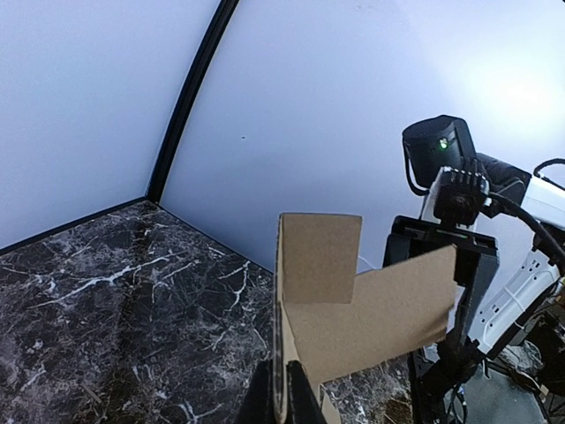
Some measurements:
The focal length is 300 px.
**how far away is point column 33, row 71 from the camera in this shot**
29.2 centimeters.

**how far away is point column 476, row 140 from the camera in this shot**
53.7 centimeters.

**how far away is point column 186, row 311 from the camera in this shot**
44.8 centimeters.

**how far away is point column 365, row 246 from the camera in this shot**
66.4 centimeters.

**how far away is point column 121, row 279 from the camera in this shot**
43.5 centimeters.

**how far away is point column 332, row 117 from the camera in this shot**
61.5 centimeters.

